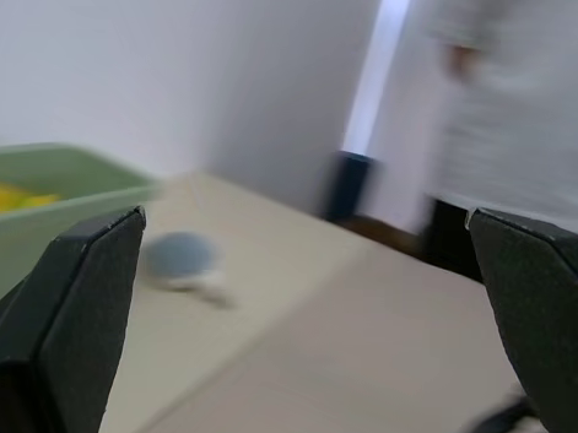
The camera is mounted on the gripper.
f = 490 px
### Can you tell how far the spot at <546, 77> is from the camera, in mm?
911

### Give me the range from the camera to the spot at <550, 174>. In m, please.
0.949

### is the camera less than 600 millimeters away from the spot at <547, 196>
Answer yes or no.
no

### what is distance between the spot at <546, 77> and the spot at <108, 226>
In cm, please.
100.8

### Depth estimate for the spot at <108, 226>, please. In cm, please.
8.3

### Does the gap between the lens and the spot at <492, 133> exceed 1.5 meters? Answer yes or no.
no

